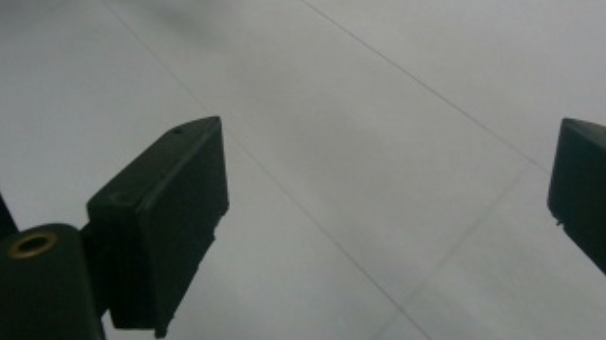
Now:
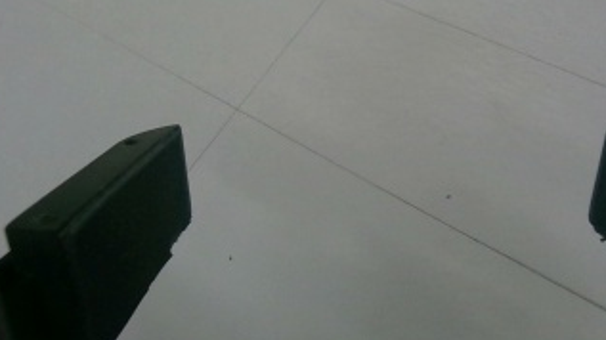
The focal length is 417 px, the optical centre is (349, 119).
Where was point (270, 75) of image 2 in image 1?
[441, 270]
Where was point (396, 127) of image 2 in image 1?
out of view
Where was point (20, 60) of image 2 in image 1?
hidden
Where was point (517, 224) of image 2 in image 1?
out of view
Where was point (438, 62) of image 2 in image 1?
out of view
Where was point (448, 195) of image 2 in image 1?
out of view
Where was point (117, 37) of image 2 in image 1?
[273, 169]
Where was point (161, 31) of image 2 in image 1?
[321, 174]
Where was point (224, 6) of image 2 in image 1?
[394, 160]
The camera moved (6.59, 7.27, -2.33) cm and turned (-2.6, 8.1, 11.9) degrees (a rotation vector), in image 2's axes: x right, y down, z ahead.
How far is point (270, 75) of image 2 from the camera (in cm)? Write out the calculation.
In image 1: (441, 270)
Lens distortion: small
Corrected for the turn = (441, 270) rotated by (2.6, -8.1, -11.9) degrees = (406, 230)
Parallax in y = 230 - 75 = 155 px
Pixels from centre = 230 - 119 = 111 px
Depth = (focal length · move down - pixels from centre · move ahead) / parallax = (417 · 7.27 - 111 · (-2.33)) / 155 = (3031.59 - (-258.63)) / 155 = 3290.22 / 155 = 21.2 cm
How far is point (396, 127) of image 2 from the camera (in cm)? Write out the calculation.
In image 1: out of view, so can't triangulate
Estimated depth ≈ 19.2 cm
